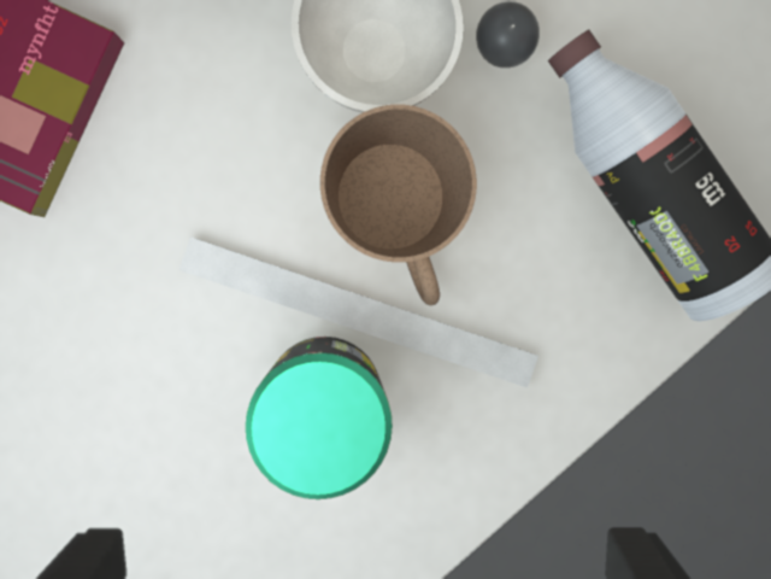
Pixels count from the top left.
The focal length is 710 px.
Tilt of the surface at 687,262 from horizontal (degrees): 50
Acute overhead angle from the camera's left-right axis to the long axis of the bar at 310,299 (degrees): 19
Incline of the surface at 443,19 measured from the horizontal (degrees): 70
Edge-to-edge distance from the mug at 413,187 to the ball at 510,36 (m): 0.065
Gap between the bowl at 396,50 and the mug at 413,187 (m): 0.004
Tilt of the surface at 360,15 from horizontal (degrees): 40
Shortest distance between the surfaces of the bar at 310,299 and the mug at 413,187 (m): 0.017
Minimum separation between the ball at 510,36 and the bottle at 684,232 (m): 0.010
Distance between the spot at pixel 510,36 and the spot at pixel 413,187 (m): 0.108
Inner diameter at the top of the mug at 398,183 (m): 0.082
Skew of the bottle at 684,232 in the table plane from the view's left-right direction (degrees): 54
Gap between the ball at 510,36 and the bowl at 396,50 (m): 0.018
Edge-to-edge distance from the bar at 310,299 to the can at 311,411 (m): 0.009
